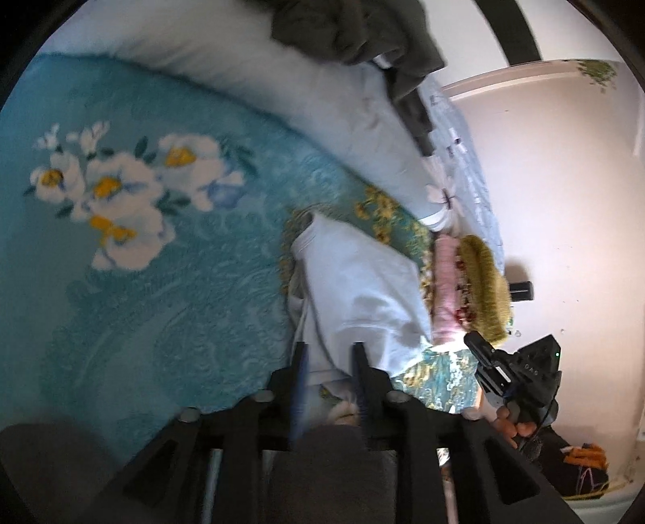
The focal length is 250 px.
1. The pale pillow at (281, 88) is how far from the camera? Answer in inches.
Approximately 8.6in.
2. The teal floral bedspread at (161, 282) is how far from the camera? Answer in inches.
Approximately 6.7in.
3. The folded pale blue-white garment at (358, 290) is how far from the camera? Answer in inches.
Approximately 10.5in.
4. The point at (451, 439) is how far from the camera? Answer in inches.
Approximately 2.4in.
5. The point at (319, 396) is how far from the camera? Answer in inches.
Approximately 10.3in.
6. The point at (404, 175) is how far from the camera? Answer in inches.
Approximately 14.6in.
